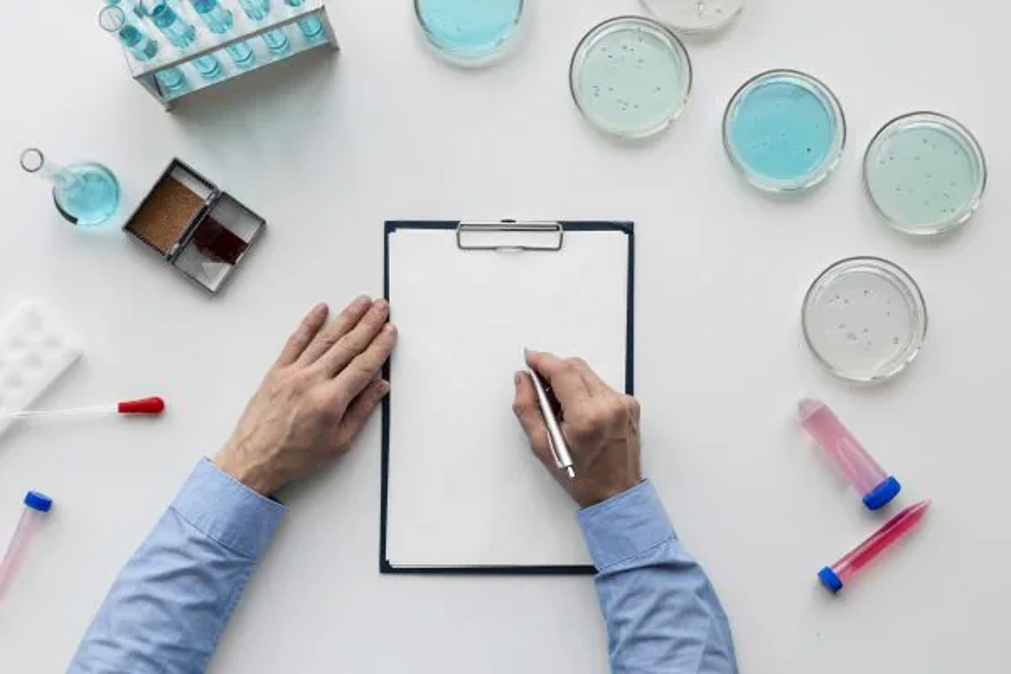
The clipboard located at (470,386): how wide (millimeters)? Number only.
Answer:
209
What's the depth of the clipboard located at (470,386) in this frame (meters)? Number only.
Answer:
1.248
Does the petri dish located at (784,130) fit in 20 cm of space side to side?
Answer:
Yes.
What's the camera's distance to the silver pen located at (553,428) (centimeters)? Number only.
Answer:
120.8
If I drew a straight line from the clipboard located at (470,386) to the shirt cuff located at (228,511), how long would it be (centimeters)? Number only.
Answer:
22.9
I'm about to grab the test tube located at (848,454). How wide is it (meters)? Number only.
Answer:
0.029
